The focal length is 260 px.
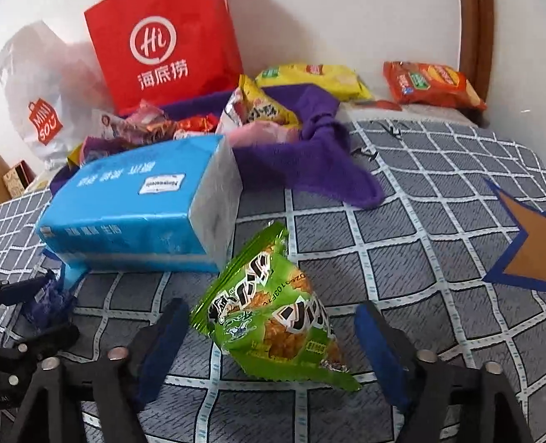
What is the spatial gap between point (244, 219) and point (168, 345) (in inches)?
4.64

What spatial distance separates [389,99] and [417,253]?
338 millimetres

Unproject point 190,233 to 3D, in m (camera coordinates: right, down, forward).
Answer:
(-0.042, 0.006, 0.124)

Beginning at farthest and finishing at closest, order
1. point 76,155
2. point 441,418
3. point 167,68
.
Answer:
point 167,68 → point 76,155 → point 441,418

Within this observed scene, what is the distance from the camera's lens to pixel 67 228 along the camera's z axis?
13.3 centimetres

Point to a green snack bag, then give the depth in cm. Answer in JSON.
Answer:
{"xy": [275, 318], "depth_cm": 8.8}

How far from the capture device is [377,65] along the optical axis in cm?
40.3

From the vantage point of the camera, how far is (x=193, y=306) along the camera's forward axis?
0.14 metres

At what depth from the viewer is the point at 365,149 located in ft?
0.76

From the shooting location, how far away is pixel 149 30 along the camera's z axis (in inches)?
11.02

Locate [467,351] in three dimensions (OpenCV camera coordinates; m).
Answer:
(0.097, 0.063, 0.087)

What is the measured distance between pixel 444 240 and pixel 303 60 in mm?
419

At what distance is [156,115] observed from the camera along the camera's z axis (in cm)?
30.1

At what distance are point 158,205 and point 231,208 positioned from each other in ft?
0.21

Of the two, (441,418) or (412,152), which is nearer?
(441,418)

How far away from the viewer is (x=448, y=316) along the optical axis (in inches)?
4.13

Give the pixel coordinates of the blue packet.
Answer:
(50, 297)

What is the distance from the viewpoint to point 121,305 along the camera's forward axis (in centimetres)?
14.4

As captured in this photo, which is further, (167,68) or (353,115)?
(167,68)
